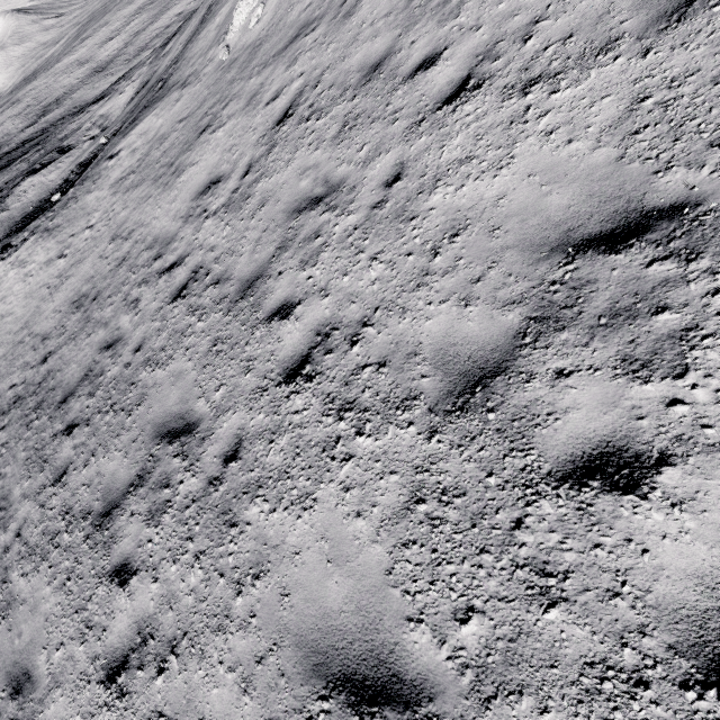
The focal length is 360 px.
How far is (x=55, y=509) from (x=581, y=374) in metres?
8.56

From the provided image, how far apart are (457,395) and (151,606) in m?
4.47

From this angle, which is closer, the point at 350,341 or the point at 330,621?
the point at 330,621

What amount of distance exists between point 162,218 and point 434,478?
9.69 meters

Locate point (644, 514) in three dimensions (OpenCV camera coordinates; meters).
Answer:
(1.81, 0.99, 2.30)

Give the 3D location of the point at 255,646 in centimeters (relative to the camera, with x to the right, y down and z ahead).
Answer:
(-99, 273, 343)

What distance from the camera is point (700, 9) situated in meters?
3.30

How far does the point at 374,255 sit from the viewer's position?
448 centimetres

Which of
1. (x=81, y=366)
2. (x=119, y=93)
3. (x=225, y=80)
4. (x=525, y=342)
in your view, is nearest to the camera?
(x=525, y=342)

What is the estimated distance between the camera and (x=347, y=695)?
2.84 m

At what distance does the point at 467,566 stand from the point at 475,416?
115cm

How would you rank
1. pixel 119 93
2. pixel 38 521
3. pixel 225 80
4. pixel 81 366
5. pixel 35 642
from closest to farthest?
1. pixel 35 642
2. pixel 38 521
3. pixel 81 366
4. pixel 225 80
5. pixel 119 93

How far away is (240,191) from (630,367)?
23.9 feet

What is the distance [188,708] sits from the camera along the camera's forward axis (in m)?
3.56

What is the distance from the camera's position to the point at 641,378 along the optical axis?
2.56 metres

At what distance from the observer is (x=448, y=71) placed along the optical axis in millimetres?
4914

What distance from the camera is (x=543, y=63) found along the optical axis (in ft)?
13.3

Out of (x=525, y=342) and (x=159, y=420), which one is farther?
(x=159, y=420)

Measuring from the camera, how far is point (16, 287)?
14.9 metres

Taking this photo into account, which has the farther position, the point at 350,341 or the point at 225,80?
the point at 225,80

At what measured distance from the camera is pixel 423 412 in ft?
11.1

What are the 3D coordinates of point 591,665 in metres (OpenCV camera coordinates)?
(1.40, 1.85, 2.18)

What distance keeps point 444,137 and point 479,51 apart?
1.36m
